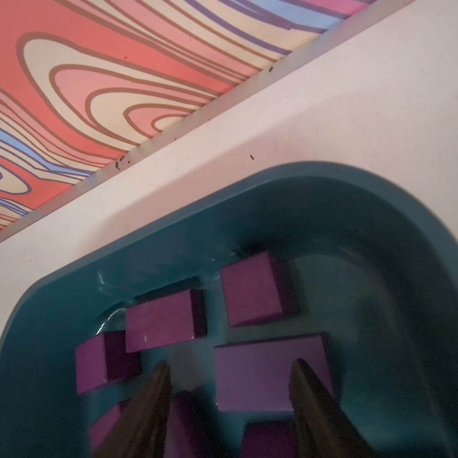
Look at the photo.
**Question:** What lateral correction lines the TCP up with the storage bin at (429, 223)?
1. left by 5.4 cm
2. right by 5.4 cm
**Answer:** 2

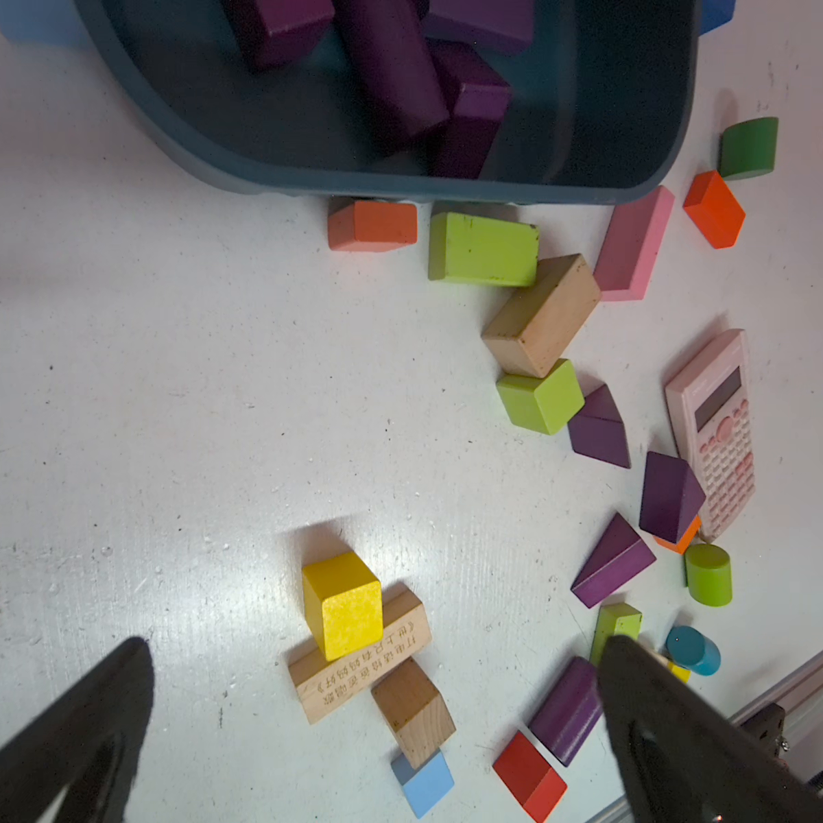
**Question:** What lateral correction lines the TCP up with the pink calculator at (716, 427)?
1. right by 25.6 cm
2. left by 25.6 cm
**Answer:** 1

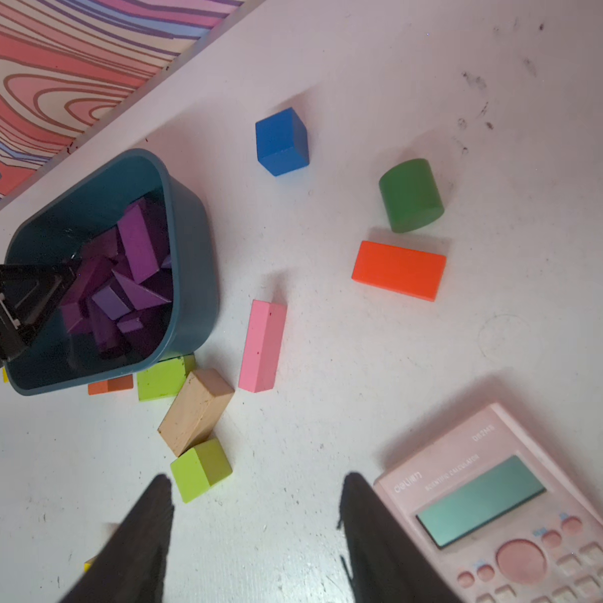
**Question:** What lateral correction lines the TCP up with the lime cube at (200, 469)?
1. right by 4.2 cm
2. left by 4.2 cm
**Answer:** 2

